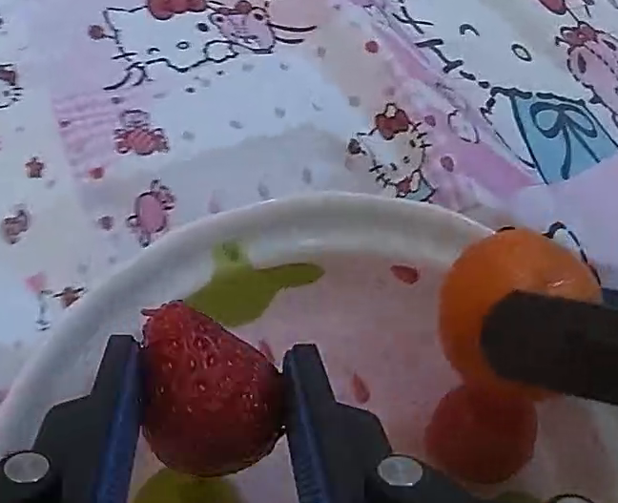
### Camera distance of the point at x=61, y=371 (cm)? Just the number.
13.4

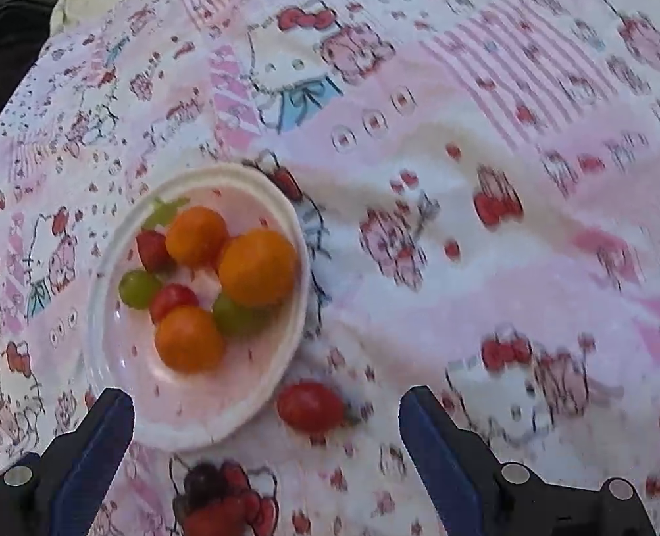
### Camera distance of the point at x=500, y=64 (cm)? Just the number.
19.8

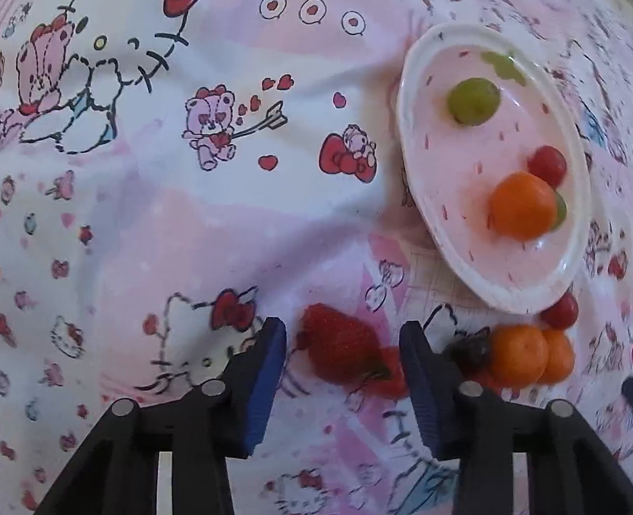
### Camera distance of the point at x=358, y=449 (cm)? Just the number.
13.8

